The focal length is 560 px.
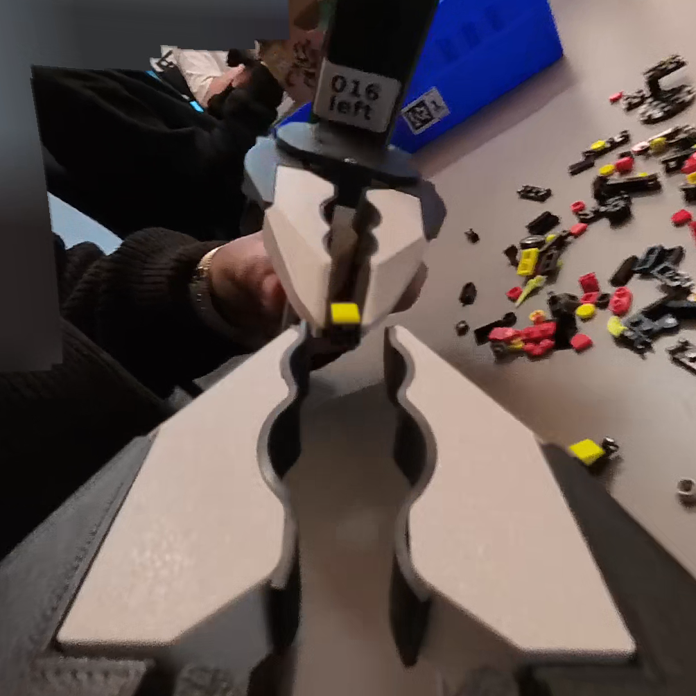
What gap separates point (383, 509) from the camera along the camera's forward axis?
0.860 feet

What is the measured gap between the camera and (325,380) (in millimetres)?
381

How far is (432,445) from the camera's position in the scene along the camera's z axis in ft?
0.306

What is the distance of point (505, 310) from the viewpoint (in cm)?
31.6

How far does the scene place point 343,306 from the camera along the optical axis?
0.571 feet

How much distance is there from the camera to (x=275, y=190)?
22.9 centimetres

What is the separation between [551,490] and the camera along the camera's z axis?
0.273 ft

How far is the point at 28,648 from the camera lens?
0.061 meters

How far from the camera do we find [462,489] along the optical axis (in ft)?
0.272
